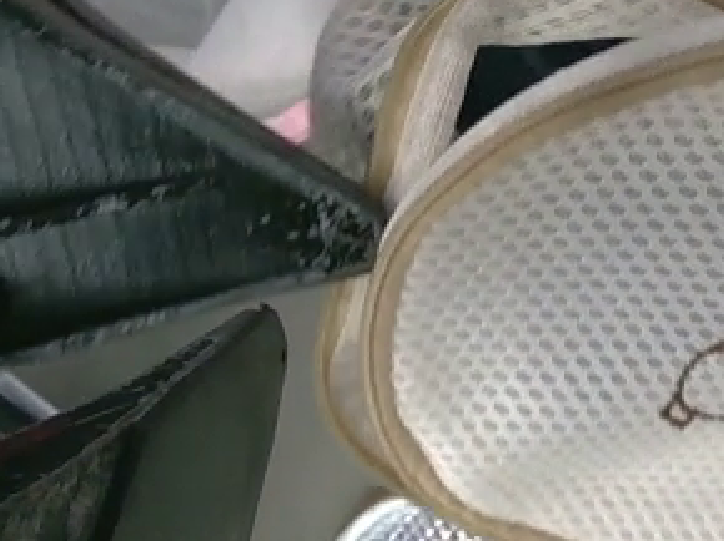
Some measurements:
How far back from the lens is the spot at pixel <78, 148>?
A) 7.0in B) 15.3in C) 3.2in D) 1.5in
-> A)
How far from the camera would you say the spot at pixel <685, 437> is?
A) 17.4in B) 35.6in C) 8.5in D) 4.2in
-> C)
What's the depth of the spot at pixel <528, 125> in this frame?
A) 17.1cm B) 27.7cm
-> A)
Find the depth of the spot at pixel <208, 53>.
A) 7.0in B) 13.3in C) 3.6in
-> B)
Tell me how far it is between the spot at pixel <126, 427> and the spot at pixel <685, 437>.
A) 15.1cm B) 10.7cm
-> A)
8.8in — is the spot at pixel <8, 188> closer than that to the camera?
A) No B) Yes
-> B)
